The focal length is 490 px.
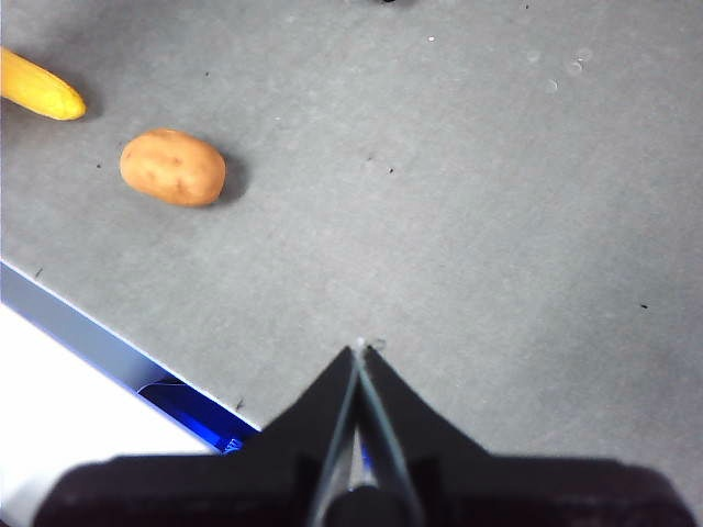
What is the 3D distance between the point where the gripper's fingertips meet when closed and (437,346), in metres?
0.291

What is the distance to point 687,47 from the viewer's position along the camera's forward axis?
0.502 metres

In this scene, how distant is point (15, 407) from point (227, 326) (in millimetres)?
180

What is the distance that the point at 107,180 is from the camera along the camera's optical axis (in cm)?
46.7

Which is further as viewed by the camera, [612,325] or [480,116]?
[480,116]

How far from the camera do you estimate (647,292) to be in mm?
424

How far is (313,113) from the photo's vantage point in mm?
487

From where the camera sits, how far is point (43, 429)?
398 mm

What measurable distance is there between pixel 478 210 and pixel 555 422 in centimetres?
18.9

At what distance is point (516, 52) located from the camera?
50.5 cm

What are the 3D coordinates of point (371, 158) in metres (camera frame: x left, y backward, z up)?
(-0.011, -0.471, 0.098)

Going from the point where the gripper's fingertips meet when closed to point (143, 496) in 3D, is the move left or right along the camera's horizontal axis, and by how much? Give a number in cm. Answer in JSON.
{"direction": "left", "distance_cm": 2.2}

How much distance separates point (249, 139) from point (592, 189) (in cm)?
32.4

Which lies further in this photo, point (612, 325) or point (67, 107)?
point (67, 107)

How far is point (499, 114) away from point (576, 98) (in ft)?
0.255

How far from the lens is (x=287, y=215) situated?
454 millimetres

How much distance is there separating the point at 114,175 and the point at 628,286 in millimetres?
474

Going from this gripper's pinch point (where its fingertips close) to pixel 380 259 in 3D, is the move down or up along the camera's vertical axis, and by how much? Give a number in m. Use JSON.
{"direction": "up", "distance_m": 0.028}

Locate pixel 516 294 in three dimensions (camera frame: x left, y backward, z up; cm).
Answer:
(-13.4, -42.6, -2.8)

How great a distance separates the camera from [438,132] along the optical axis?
478 millimetres

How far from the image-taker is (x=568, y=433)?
390mm

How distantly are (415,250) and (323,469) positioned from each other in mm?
371

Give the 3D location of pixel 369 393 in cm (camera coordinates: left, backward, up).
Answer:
(-0.2, -10.2, -2.7)

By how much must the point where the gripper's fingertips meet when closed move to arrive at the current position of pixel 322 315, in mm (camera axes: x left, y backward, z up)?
(32, -290, -20)

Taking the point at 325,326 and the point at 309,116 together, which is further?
the point at 309,116
